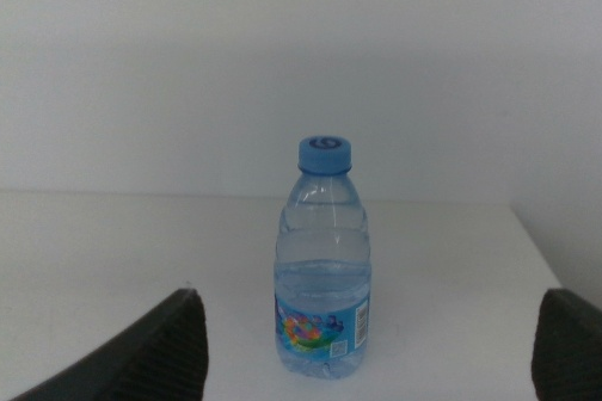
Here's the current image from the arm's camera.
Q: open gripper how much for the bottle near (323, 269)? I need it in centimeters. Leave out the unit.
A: 6.1
